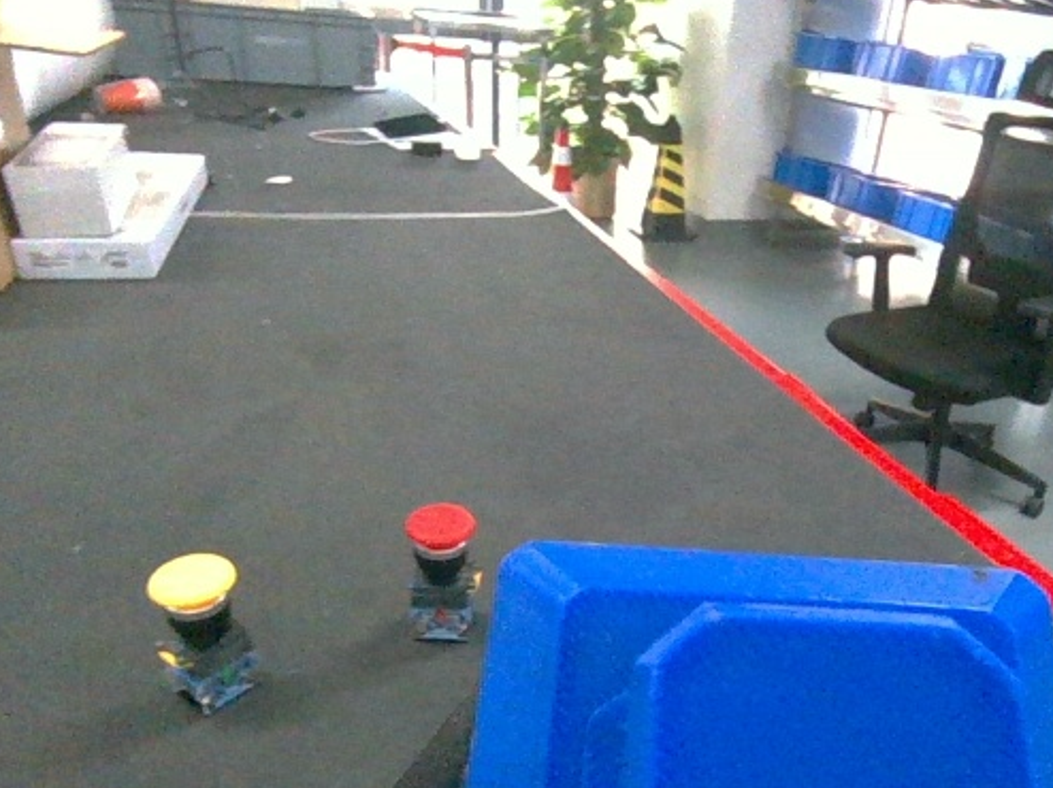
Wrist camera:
- How wide must the gripper open to fit around the yellow button?
[a] 4cm
[b] 2cm
- a
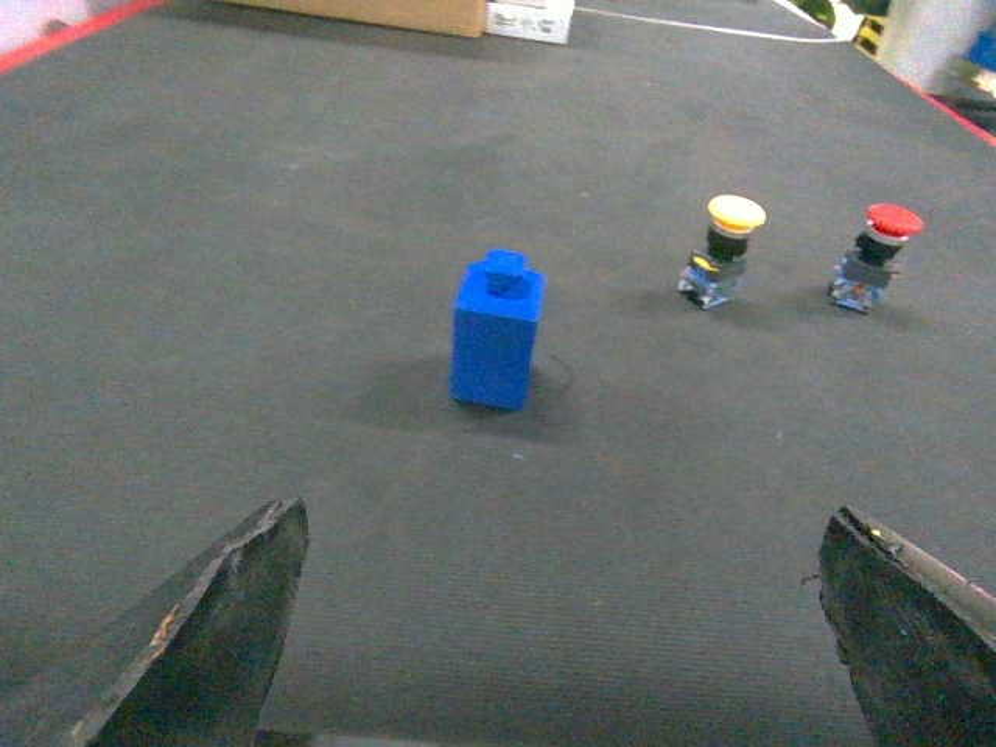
- How wide must the gripper open to fit around the blue bin located at 500,299?
[a] 37cm
[b] 5cm
[c] 9cm
[d] 19cm
- b
